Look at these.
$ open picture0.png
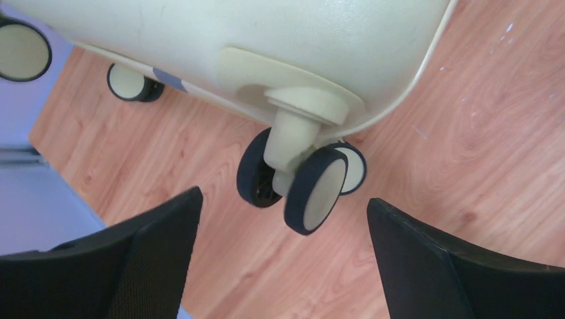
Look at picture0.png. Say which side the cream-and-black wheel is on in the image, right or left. left
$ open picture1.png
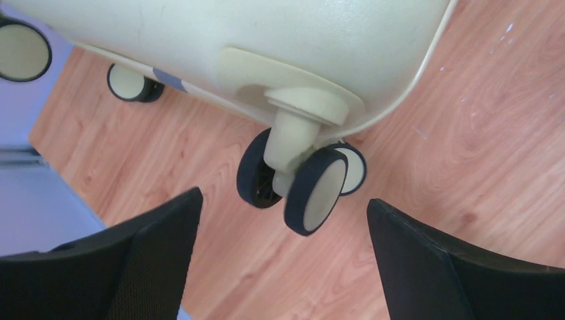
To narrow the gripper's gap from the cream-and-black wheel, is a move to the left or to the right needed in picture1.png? left
